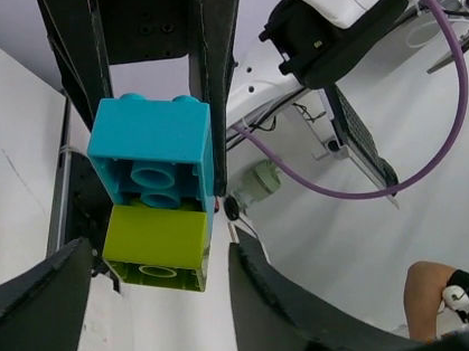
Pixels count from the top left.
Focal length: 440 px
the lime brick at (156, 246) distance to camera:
13 centimetres.
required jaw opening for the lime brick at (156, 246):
3 centimetres.
